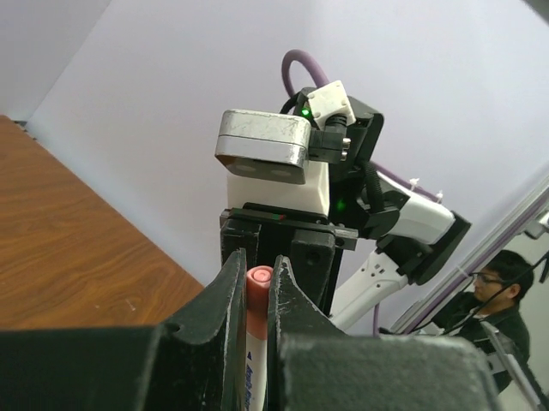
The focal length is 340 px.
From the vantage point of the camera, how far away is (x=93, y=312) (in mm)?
475

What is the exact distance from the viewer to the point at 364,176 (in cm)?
27.7

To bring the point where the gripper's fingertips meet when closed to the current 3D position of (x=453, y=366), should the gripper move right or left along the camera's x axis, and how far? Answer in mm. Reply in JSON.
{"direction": "right", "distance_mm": 25}

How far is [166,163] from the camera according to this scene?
820 millimetres

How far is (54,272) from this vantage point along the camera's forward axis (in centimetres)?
47.7

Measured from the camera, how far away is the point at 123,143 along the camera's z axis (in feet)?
2.706

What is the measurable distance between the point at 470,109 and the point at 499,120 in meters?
0.066

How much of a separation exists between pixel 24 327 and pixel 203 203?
0.479m

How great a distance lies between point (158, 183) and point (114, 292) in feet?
1.165

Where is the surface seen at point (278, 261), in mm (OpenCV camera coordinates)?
(-1, 22, 139)

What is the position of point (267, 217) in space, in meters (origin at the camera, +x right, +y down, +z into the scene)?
(-0.007, 0.005, 0.180)

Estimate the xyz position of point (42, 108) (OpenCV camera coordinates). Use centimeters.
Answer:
(-59.8, -25.2, 83.3)

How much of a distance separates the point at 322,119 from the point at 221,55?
70.6cm

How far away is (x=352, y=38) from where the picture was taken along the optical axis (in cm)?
72.3

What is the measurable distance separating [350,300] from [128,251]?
432 millimetres

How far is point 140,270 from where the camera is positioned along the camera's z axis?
633mm

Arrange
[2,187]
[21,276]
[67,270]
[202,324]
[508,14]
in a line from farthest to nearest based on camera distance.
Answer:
[508,14], [2,187], [67,270], [21,276], [202,324]

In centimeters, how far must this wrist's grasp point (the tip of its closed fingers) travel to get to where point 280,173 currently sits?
4.4

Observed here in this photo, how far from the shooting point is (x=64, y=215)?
0.594m

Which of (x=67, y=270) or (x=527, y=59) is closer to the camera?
(x=67, y=270)

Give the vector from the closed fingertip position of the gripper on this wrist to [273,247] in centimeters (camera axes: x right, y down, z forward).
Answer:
(0.4, -0.3, 3.7)

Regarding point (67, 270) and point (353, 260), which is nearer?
point (67, 270)

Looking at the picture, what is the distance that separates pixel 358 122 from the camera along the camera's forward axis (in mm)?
225

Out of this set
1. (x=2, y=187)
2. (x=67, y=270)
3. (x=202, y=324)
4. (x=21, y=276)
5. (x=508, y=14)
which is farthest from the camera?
(x=508, y=14)

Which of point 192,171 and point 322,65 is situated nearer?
point 322,65

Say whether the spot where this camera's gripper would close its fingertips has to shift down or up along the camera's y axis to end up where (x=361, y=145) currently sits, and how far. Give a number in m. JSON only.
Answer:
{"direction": "up", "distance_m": 0.069}

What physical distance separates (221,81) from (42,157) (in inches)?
16.34
